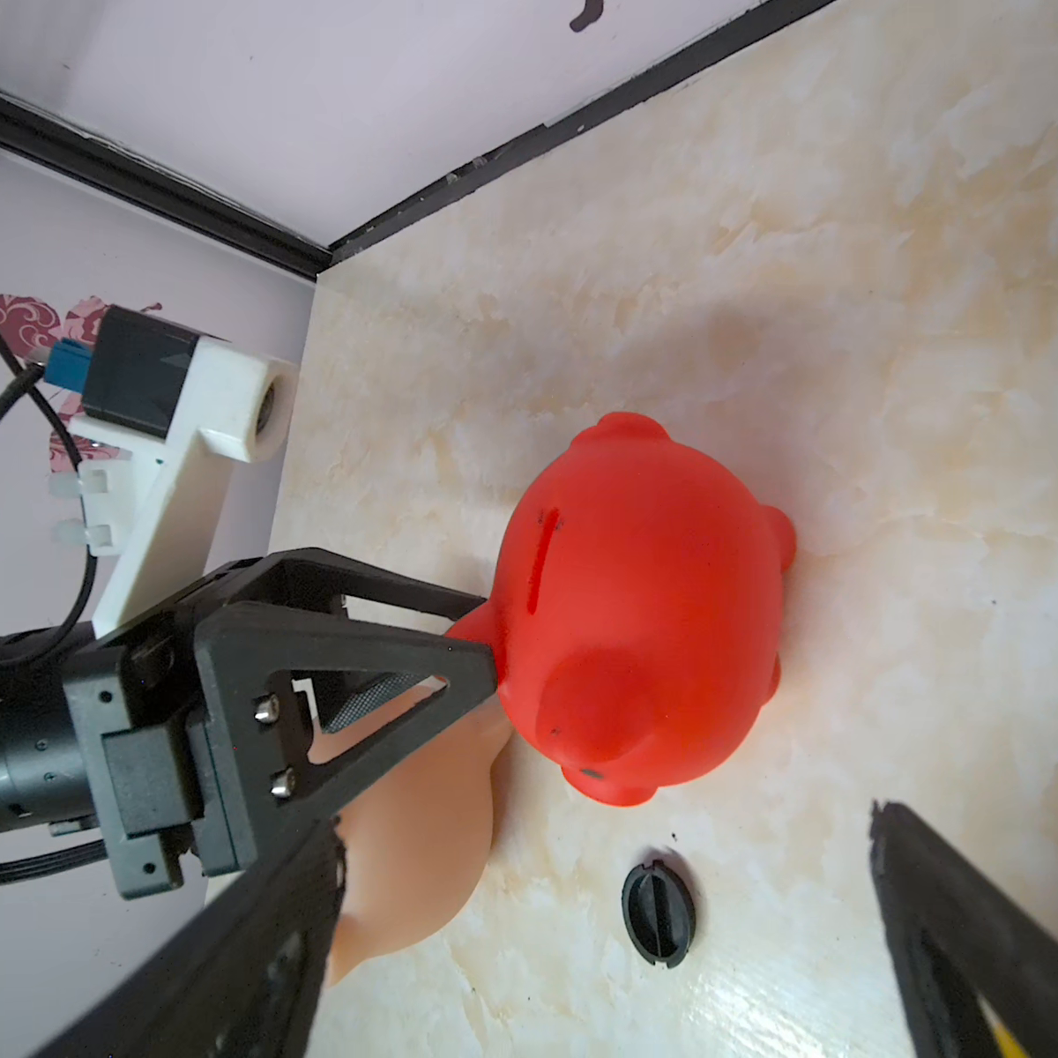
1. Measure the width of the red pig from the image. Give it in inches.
3.9 in
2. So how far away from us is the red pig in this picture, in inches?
6.7 in
